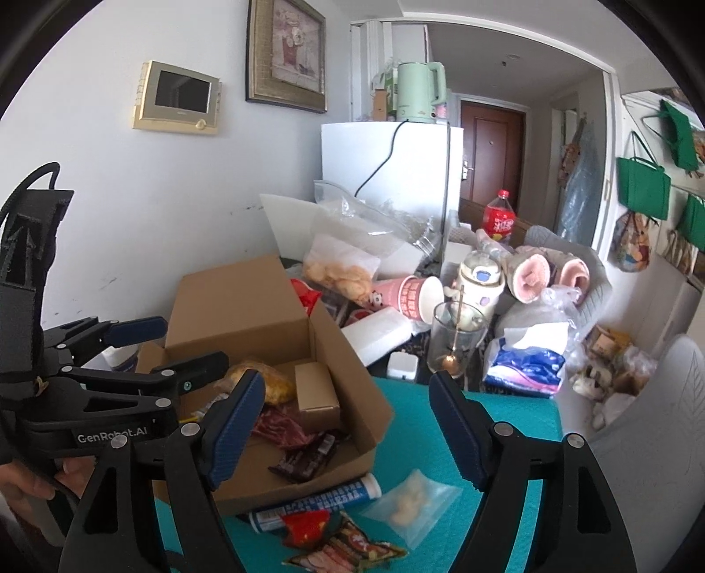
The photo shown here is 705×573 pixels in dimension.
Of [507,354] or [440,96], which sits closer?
[507,354]

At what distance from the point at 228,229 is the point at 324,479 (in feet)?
2.108

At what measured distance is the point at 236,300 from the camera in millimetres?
440

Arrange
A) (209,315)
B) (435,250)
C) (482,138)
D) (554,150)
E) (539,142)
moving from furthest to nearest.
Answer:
(482,138), (539,142), (554,150), (435,250), (209,315)

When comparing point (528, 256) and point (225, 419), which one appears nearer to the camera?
point (225, 419)

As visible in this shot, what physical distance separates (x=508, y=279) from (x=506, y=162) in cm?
349.3

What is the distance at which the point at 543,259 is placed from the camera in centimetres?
38.2

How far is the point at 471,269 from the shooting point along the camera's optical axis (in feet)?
1.534

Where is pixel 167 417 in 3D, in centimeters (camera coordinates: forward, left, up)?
(8.7, 7.4, -4.8)

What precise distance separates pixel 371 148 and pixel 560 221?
1595 mm

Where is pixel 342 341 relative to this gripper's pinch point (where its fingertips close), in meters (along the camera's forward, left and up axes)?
(0.196, 0.007, -0.012)

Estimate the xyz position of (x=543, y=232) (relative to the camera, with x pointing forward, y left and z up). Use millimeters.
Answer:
(611, -562, 198)

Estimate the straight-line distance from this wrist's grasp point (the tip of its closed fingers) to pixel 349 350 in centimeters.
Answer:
18.2

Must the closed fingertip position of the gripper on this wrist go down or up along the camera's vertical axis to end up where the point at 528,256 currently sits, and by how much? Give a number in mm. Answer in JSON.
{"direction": "up", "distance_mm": 114}

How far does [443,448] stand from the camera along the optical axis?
302 mm

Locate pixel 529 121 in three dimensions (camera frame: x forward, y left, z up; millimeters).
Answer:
(2255, -2279, 2250)

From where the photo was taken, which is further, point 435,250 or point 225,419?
point 435,250

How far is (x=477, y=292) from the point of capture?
0.455 meters

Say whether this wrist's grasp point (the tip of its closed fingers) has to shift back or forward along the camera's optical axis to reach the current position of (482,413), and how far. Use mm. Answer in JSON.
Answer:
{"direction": "back", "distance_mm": 49}

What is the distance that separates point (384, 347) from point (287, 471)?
0.260m

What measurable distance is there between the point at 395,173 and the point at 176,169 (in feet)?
2.249

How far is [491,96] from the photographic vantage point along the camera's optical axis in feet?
7.509

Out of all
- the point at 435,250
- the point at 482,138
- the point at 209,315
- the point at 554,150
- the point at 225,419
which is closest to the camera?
the point at 225,419

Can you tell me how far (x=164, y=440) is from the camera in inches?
2.64

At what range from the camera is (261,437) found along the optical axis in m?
0.319

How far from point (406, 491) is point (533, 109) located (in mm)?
3829

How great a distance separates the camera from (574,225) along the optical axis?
1.346m
